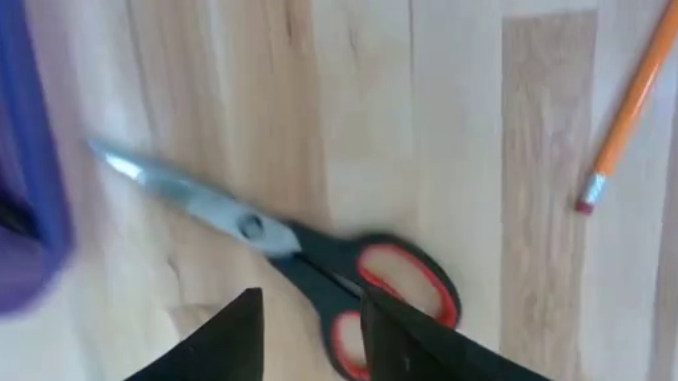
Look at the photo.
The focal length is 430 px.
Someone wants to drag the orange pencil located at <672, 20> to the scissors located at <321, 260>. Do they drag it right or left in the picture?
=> Left
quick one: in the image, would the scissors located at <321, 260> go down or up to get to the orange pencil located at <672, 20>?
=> Up
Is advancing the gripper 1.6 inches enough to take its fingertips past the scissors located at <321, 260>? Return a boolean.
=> False
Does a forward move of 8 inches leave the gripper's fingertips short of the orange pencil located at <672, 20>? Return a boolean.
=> False
